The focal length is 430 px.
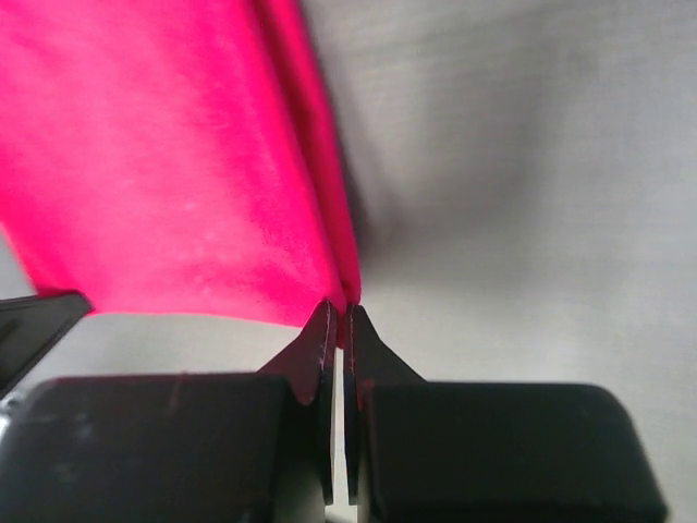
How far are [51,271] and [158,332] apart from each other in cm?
6.9

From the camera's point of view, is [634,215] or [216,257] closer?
[634,215]

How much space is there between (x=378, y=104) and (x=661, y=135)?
0.07 meters

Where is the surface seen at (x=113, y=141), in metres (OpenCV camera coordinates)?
(-0.095, -0.048, 0.170)

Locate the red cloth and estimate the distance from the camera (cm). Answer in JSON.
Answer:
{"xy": [164, 163], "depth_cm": 16.6}

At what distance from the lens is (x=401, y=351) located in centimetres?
17.8

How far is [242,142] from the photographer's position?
5.67 inches

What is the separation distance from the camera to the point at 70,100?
16.7cm

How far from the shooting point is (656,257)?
0.11 metres

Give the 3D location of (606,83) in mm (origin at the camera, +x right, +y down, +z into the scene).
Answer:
(60, -42, 99)

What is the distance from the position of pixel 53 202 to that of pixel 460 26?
0.669 ft

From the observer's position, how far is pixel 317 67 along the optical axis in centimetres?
12.9

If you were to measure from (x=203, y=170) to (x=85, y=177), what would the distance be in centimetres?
7.0

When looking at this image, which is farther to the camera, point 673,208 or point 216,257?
point 216,257

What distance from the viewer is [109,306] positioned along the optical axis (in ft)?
0.83

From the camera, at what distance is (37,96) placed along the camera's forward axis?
6.76 inches

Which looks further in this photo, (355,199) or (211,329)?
(211,329)

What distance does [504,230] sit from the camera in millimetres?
130
